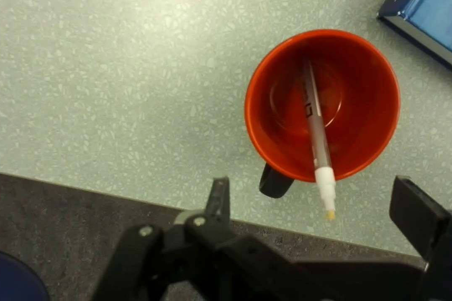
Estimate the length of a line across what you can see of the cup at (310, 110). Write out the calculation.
Physical size: about 8.7 cm
Endpoints: (245, 124), (398, 92)
Size in the image = sqrt((398 - 245)^2 + (124 - 92)^2) = 156 px
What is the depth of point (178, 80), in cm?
26.0
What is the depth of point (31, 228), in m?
1.16
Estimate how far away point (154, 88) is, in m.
0.26
